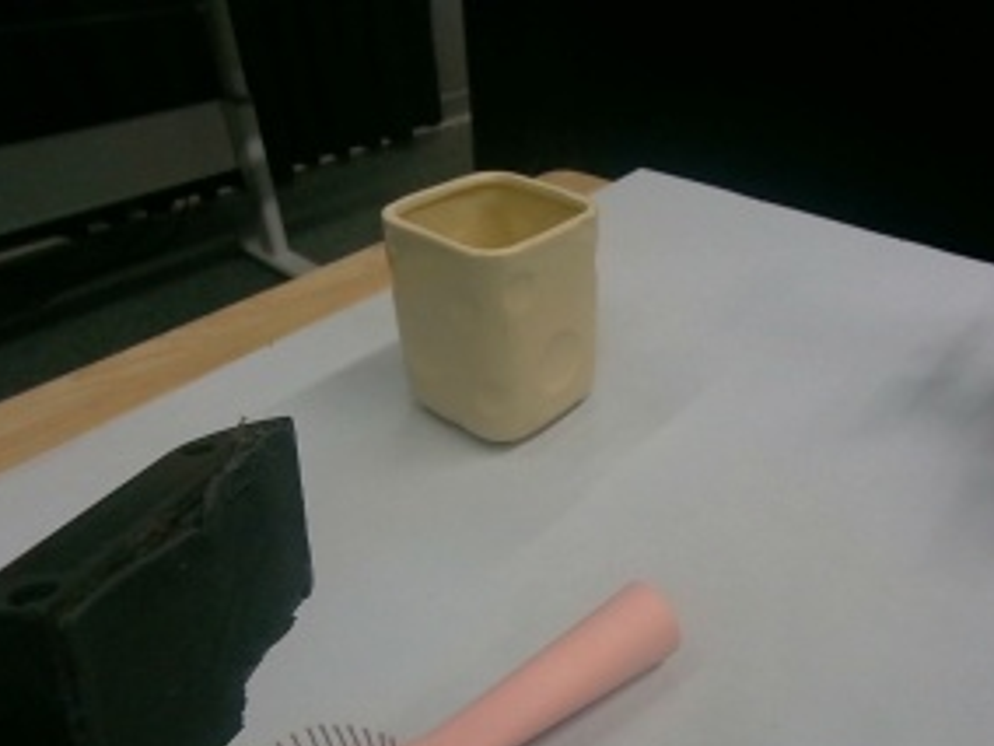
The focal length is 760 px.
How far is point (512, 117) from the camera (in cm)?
123.9
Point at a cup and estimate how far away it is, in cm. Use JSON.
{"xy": [530, 257], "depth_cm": 33.3}
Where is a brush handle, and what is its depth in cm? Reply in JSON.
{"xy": [621, 639], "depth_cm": 27.1}
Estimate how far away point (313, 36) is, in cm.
208.8
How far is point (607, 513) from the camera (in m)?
0.357
